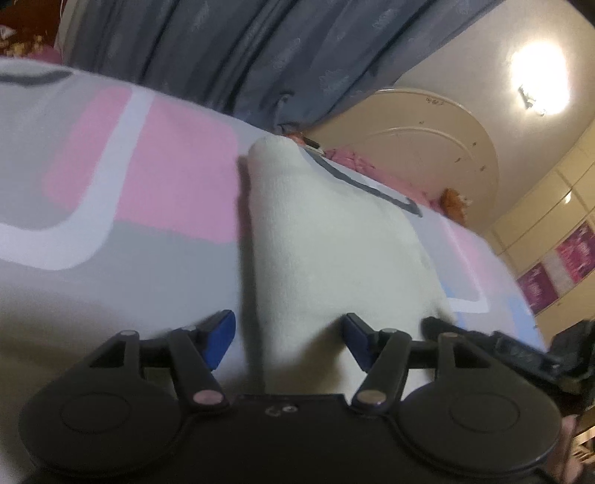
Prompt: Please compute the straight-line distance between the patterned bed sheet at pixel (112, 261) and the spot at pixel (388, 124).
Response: 1.371 metres

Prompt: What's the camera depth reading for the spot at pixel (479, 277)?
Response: 0.472 metres.

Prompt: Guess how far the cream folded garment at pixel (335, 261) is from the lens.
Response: 0.176 metres, roughly.

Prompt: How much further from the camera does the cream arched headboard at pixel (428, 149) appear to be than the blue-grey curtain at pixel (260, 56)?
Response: by 0.505 metres

